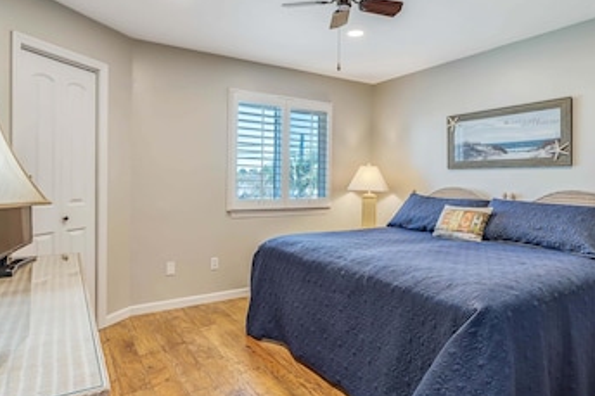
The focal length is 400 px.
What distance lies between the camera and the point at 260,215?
4262mm

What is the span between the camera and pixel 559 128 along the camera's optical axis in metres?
3.04

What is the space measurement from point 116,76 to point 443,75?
3.09 m

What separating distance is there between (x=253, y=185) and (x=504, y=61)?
2.66 meters

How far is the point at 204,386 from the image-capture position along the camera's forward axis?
7.98ft

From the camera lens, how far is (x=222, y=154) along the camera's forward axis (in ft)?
13.1

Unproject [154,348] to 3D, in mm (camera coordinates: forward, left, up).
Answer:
(2956, 985, -1047)

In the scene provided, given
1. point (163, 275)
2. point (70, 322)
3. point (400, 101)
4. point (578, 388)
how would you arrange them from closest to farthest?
point (70, 322)
point (578, 388)
point (163, 275)
point (400, 101)

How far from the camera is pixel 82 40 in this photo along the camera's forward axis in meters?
3.02

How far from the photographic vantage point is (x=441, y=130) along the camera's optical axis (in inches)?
159

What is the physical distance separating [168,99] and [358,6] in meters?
2.08

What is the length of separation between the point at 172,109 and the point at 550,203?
3.32 m

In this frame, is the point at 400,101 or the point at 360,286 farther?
the point at 400,101

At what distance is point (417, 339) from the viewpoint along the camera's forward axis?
72.6 inches

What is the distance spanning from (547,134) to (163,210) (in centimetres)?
336

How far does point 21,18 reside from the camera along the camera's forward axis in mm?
2586

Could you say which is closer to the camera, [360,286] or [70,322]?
[70,322]

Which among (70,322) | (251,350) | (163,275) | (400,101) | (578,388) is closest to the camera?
(70,322)

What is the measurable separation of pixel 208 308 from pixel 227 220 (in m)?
0.85

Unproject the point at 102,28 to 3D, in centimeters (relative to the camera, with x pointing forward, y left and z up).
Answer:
(320, 151, 135)

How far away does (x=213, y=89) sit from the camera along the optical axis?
389 cm

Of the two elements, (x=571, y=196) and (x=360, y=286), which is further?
(x=571, y=196)

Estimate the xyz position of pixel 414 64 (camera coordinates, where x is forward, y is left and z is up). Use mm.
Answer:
(4055, -1243, 1408)
